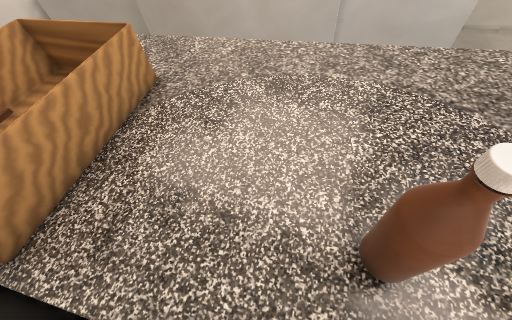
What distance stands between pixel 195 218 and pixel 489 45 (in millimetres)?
2943

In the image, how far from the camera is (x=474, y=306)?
11.64 inches

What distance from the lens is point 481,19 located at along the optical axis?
7.100 ft

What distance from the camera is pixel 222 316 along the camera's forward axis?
314 millimetres

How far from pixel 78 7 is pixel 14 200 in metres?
2.634

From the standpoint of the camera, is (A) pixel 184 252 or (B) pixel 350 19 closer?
(A) pixel 184 252

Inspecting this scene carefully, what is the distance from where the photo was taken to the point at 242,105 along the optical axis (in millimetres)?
557

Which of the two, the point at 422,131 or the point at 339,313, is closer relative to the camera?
the point at 339,313

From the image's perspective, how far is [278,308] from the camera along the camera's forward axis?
31.4 cm

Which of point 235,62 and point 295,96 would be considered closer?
point 295,96

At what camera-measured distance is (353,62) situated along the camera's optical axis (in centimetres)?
61.5

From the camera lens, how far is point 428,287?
31.2 cm

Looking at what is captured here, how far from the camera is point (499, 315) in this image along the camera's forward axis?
0.288 meters

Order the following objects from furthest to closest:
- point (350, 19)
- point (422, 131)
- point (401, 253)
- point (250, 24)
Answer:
point (250, 24) > point (350, 19) > point (422, 131) > point (401, 253)

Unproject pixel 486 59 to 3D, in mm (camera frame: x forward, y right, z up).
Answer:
(572, 563, 246)

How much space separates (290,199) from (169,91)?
0.434 m

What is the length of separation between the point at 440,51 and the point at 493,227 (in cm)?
47.9

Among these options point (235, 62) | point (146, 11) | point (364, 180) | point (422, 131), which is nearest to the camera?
point (364, 180)

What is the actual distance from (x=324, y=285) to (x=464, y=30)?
3.036 metres

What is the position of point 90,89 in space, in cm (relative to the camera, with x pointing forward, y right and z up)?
(46.3, -32.8, 14.0)

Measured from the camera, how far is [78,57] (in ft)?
2.164

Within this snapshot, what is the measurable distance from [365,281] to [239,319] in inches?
7.03

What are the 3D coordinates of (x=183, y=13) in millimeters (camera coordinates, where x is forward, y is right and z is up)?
(1887, -584, 1181)
